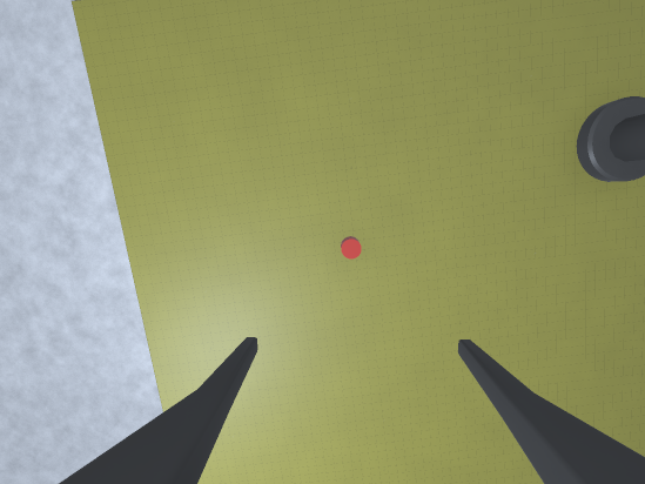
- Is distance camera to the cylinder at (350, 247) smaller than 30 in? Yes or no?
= yes
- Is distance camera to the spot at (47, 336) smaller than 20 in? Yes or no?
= no
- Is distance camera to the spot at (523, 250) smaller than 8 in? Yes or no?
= no
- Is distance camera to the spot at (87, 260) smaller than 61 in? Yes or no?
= yes
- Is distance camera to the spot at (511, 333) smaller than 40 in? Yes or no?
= yes
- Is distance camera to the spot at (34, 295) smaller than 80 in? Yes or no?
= yes
